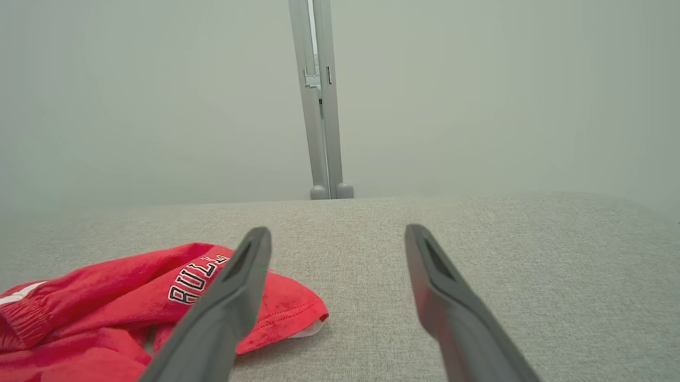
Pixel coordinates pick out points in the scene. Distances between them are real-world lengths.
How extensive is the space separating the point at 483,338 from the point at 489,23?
2.266ft

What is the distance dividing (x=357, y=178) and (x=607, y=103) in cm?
51.1

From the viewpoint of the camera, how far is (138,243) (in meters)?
0.370

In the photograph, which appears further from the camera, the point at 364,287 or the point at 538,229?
the point at 538,229

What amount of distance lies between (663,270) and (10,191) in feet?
3.851

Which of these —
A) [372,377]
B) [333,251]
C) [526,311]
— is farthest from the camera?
[333,251]

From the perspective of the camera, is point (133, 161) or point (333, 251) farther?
point (133, 161)

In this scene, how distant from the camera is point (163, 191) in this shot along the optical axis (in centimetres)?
77.7

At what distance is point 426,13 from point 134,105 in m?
0.598

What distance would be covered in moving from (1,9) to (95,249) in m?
0.600

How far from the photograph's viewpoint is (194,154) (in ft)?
2.433

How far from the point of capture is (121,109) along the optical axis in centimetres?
69.4

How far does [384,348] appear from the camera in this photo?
0.230 meters

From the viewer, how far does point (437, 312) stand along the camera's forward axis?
0.270ft

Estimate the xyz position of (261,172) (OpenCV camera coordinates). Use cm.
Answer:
(-17.7, -4.0, 76.4)

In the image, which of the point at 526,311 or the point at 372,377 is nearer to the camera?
the point at 372,377

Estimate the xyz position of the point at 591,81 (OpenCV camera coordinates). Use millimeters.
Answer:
(478, -209, 666)

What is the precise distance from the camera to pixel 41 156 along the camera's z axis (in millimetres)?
732

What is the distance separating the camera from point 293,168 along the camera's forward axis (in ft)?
2.502

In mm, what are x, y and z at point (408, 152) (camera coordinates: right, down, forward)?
(145, -82, 740)

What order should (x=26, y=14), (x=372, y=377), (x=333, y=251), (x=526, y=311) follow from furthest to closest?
(x=26, y=14)
(x=333, y=251)
(x=526, y=311)
(x=372, y=377)

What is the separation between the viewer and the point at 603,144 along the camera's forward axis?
0.718 meters

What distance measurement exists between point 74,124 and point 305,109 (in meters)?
0.498
